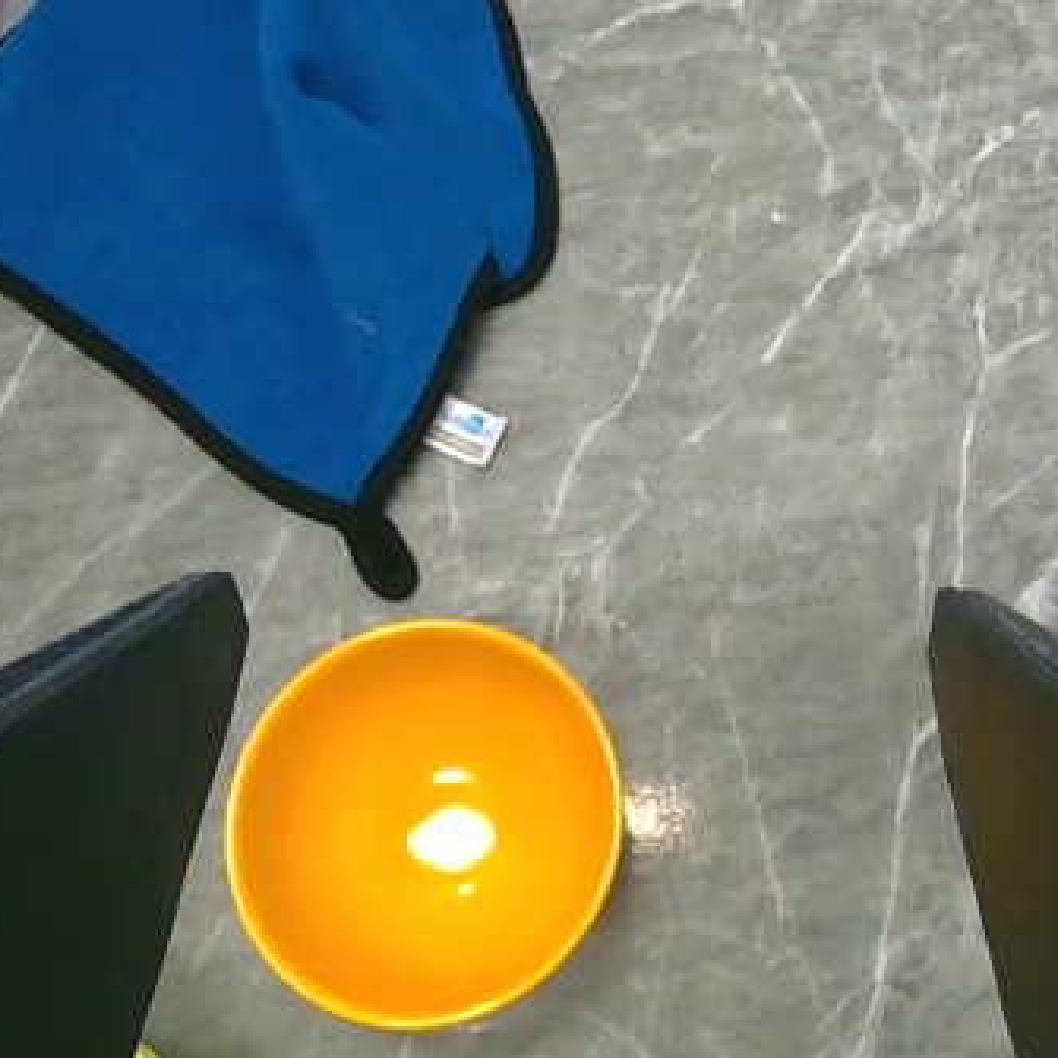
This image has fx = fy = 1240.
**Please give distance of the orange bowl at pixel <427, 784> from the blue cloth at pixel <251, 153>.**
27.2 centimetres

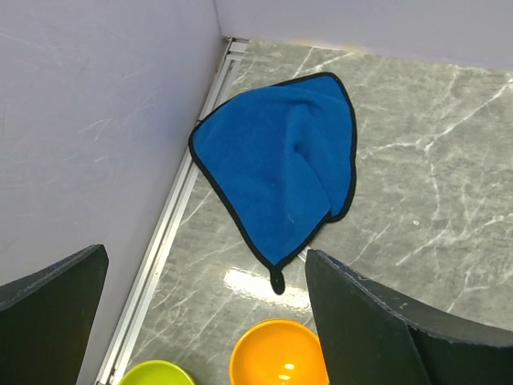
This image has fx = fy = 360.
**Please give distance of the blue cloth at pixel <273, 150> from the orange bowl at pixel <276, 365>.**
30.6 centimetres

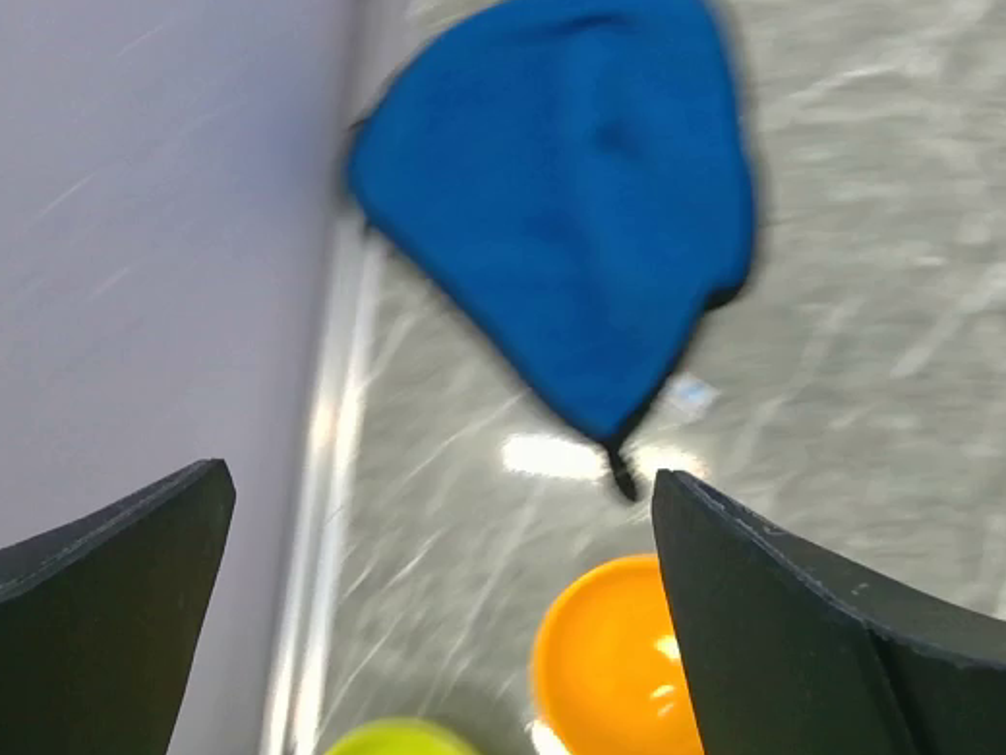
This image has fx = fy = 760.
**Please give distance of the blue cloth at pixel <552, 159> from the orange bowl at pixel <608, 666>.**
29.8 centimetres

